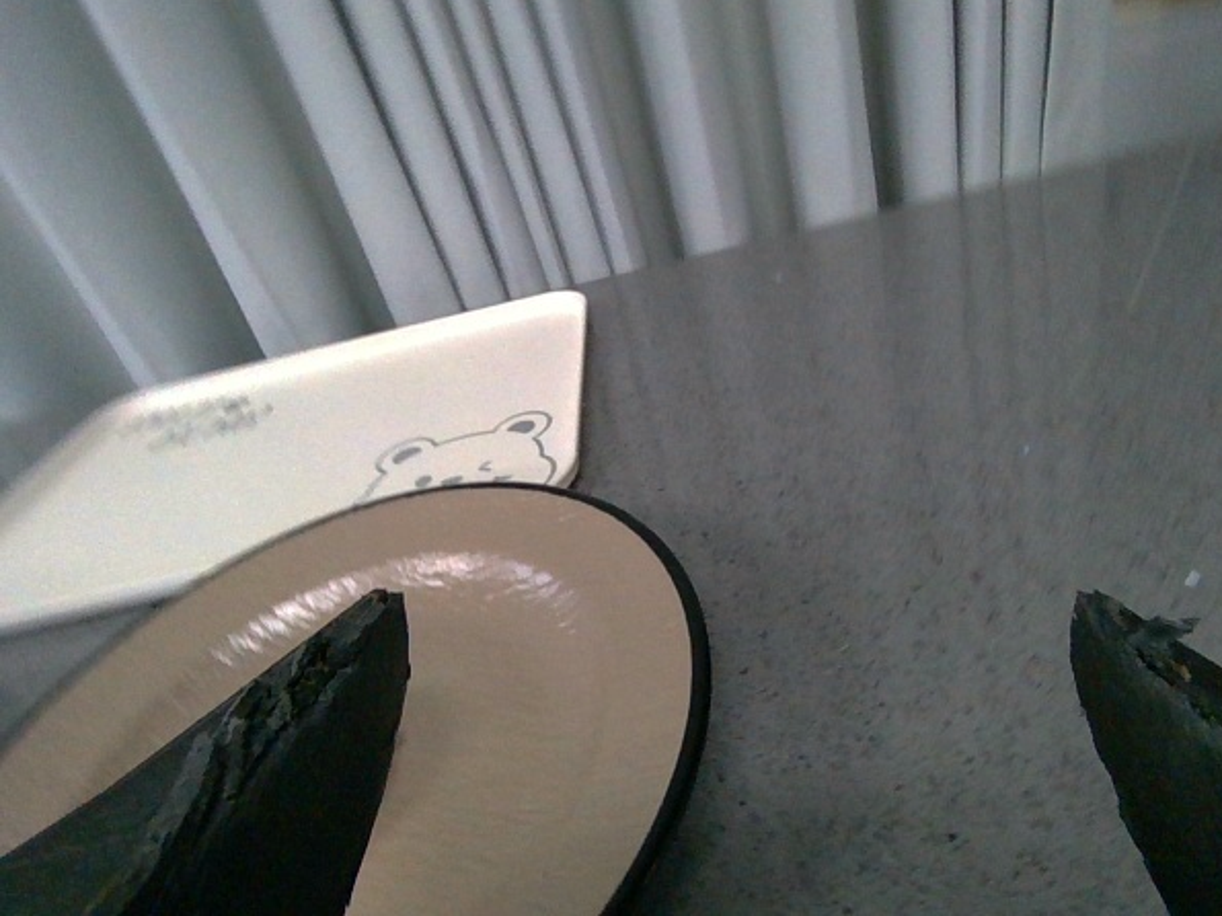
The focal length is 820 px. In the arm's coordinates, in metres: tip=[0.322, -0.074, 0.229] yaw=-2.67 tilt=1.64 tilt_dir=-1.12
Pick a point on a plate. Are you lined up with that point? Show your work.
Plate: at (555, 721)
Spot straight below the gripper: below the picture
Offset right in the picture ≈ -0.062 m
Offset up in the picture ≈ 0.108 m
Picture right, in the arm's axes = (cos(yaw), sin(yaw)) = (cos(-2.67), sin(-2.67)) = (-0.891, -0.454)
Picture up, in the arm's axes = (-sin(yaw), cos(yaw)) = (0.454, -0.891)
Move = offset right × picture right + offset up × picture up = -0.062 × (-0.891, -0.454) + 0.108 × (0.454, -0.891) = (0.104, -0.068) m
New position = tip + move = (0.322, -0.074) + (0.104, -0.068) = (0.426, -0.142) m
Length of the move = √(0.104² + (-0.068)²) = 0.124 m
Lined up (within 0.02 m)? 0.124 ≥ 0.02, so no
